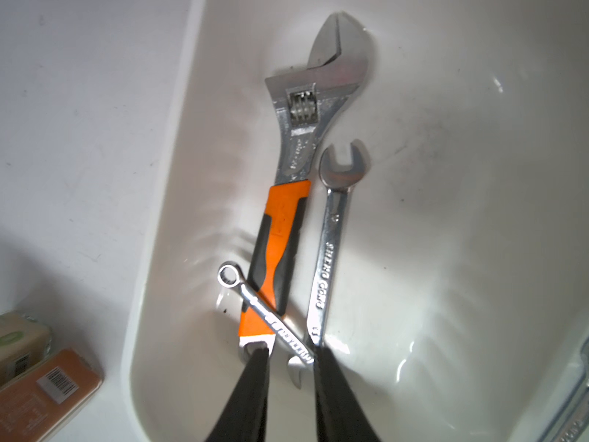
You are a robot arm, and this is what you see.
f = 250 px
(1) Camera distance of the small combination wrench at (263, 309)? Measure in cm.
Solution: 14.9
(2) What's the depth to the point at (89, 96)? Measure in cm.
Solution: 16.5
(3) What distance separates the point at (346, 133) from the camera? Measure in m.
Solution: 0.146
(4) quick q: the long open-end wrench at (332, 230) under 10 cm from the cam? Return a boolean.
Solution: False
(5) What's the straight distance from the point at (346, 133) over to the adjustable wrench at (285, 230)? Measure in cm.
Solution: 6.4
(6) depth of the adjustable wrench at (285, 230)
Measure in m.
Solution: 0.145
